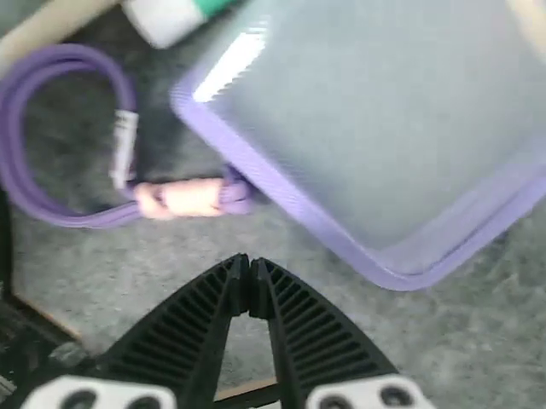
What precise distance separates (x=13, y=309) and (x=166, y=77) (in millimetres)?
133

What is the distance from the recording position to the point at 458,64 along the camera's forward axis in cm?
15.6

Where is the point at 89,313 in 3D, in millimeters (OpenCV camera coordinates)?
(-90, 51, 181)

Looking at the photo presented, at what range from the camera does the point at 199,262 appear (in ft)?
0.577

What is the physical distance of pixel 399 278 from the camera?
0.173 meters

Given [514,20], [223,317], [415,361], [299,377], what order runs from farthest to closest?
1. [415,361]
2. [514,20]
3. [223,317]
4. [299,377]

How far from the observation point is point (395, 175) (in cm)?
16.5

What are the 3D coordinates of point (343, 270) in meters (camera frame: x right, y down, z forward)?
(0.028, 0.030, 0.174)

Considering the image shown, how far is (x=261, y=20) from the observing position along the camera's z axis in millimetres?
154

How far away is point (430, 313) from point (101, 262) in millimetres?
152

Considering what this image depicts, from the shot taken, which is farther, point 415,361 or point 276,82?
point 415,361

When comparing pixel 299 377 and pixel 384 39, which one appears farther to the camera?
pixel 384 39

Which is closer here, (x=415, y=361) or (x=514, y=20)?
(x=514, y=20)

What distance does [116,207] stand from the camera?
0.563 feet

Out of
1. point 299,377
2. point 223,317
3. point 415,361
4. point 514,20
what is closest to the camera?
point 299,377

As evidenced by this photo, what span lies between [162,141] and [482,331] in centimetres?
16.8

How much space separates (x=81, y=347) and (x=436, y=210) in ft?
0.590

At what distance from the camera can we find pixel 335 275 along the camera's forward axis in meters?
0.175

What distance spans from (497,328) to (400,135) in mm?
101

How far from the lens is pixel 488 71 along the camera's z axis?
0.156 m

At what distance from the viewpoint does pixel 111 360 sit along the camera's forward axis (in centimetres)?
8.3

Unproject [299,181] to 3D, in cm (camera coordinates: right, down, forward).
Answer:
(0.8, -1.0, 16.6)

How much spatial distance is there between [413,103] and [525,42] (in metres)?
0.049
